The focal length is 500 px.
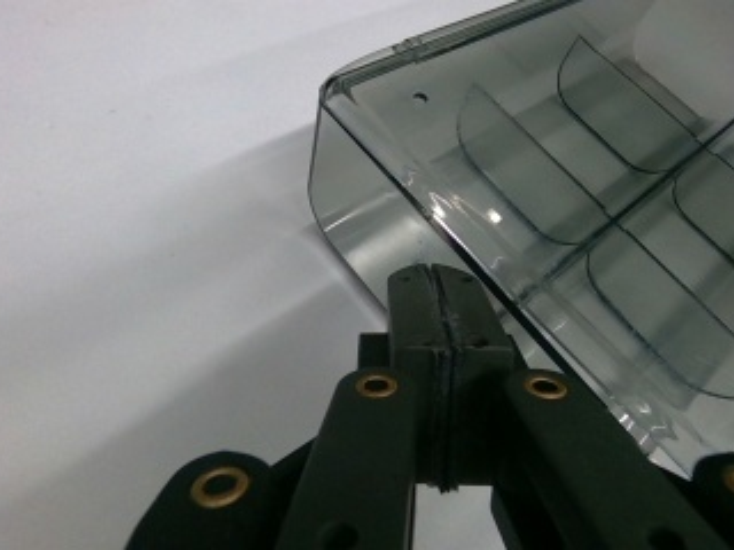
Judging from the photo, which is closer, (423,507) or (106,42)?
(423,507)

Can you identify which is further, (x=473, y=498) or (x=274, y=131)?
(x=274, y=131)

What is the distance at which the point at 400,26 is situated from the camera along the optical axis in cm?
20.4

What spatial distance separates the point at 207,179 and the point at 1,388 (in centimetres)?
7.3

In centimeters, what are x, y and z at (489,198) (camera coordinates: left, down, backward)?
(-4.2, -2.6, -16.9)

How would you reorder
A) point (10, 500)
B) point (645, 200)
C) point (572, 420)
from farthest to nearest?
1. point (645, 200)
2. point (10, 500)
3. point (572, 420)

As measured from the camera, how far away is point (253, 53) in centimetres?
17.9

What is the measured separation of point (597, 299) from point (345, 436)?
12.5 centimetres

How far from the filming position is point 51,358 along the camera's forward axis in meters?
0.118

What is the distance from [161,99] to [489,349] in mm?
137

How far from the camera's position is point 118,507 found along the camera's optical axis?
10.7 centimetres

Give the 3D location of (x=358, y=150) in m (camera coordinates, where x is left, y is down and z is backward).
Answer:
(0.002, -0.027, -0.106)

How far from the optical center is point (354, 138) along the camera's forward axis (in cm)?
10.5

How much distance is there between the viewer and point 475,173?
173mm

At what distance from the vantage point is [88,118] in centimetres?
15.1

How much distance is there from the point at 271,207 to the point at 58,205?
0.185 feet

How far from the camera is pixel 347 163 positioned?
113mm
